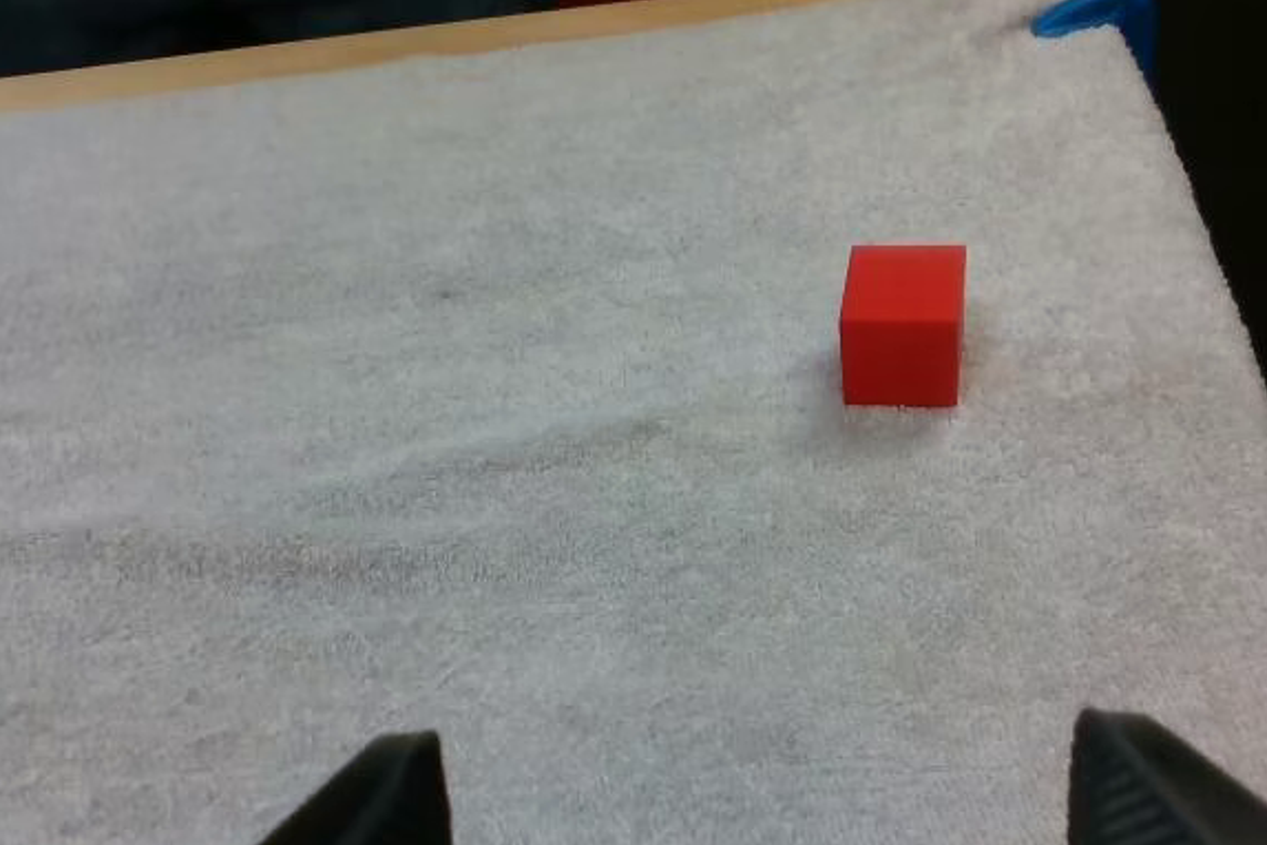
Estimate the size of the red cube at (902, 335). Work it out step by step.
Actual span ≈ 5.4 cm
Opposite edges: (902, 244), (902, 405)
Apparent span = 405 − 244 = 161 px
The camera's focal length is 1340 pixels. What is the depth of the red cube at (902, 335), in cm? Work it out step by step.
Distance from the camera = focal length × actual span / apparent span = 1340 × 5.4 / 161 = 44.9 cm
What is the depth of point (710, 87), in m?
0.610
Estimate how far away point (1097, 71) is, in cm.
57.6
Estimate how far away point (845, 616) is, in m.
0.398
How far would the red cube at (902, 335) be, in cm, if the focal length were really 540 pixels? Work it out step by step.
Distance from the camera = focal length × actual span / apparent span = 540 × 5.4 / 161 = 18.1 cm
